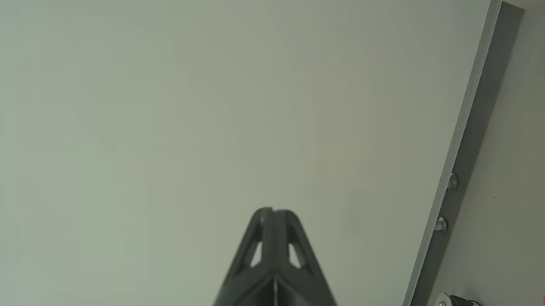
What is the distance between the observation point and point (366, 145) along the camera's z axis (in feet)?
2.275

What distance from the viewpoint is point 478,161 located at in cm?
74.5

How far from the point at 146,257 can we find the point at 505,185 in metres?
0.697

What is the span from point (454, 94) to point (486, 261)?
0.332m

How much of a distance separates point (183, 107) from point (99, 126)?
14.3 cm

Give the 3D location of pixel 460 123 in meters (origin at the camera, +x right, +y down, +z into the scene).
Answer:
(0.345, -0.052, 0.695)

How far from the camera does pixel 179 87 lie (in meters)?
0.611

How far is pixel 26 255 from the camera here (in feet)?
2.273

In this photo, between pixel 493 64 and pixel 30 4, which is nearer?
pixel 30 4

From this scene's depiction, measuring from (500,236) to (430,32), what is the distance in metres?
0.389

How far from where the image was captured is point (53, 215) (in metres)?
0.664

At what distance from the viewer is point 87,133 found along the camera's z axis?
615 millimetres

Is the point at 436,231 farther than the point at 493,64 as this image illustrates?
Yes

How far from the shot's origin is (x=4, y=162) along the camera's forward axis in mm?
611

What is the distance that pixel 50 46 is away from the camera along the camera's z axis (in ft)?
1.822

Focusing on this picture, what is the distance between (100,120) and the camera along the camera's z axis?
61.1 centimetres

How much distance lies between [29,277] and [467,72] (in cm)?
92.6

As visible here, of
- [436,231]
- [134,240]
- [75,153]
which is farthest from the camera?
[436,231]

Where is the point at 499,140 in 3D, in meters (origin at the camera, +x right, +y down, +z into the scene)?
(0.418, -0.022, 0.693)

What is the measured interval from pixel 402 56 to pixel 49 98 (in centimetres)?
57.6

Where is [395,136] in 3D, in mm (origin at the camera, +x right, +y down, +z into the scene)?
(226, -28, 692)

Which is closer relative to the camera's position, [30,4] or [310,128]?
[30,4]

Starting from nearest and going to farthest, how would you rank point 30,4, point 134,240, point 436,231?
point 30,4, point 134,240, point 436,231
